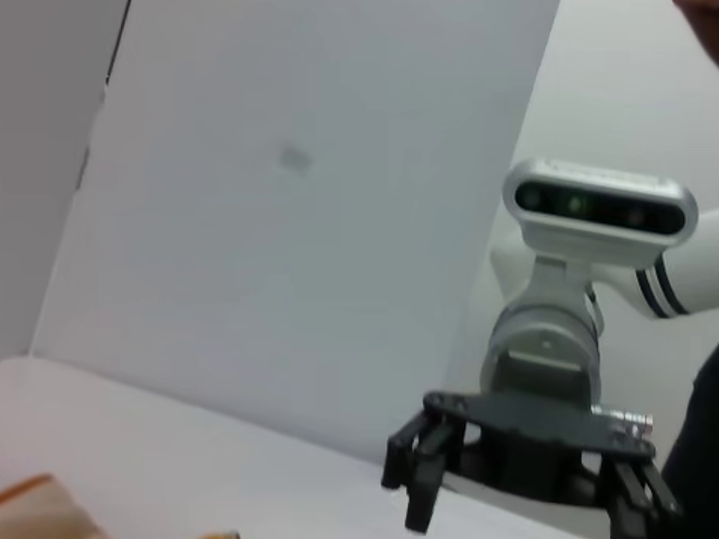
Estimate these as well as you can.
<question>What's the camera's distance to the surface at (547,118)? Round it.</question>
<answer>172 cm</answer>
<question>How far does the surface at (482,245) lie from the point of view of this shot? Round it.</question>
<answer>89 cm</answer>
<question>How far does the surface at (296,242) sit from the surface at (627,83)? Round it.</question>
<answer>101 cm</answer>
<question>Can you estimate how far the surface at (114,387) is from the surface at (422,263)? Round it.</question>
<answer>33 cm</answer>
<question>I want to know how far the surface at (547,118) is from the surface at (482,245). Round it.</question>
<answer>91 cm</answer>
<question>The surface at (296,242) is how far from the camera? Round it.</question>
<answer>92 cm</answer>
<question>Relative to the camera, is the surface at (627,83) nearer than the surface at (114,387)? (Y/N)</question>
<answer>N</answer>
